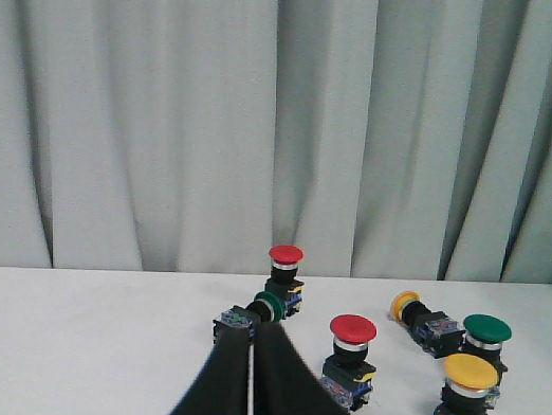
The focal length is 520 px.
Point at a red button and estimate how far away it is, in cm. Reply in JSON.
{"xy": [352, 328], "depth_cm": 43.1}
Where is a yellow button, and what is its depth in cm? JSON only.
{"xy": [470, 371], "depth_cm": 37.9}
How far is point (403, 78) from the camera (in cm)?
60.1
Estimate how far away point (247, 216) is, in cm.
65.8
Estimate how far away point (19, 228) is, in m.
0.654
